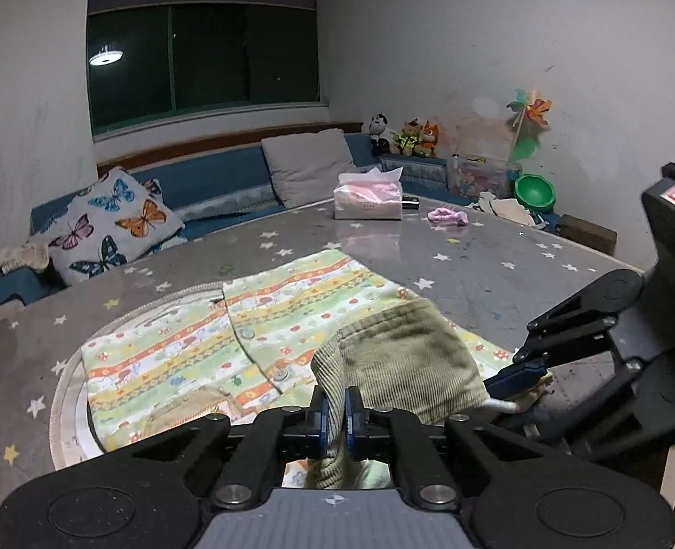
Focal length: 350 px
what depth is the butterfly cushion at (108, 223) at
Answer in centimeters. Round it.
124 cm
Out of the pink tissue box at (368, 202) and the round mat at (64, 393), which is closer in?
The round mat
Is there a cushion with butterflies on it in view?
Yes, there is a white cushion with colourful butterflies on the left.
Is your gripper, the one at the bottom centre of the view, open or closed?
Closed on the olive cloth.
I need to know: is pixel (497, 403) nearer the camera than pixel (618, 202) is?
Yes
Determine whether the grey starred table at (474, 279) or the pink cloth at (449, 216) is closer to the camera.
The grey starred table
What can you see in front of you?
I see a grey surface with a star pattern holding a patterned garment, an olive ribbed cloth and a tissue box, with a blue sofa, cushions and soft toys behind it.
